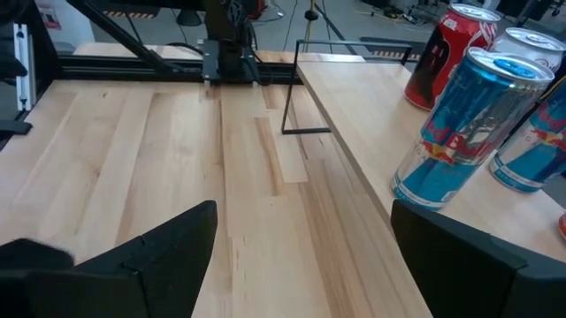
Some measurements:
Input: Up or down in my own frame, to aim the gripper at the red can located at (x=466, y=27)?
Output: Up.
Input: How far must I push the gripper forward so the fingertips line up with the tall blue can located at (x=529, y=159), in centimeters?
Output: 16.8 centimeters.
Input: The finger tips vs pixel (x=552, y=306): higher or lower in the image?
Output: Higher.
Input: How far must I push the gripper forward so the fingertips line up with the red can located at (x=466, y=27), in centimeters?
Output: 25.7 centimeters.
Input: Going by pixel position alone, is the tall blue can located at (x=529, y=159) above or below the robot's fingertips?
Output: Above.
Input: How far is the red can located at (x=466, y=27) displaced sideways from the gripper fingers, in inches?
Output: 7.8 inches right.
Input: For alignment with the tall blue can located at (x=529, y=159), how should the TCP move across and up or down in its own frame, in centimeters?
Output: 23.5 centimeters right / 4.2 centimeters down.
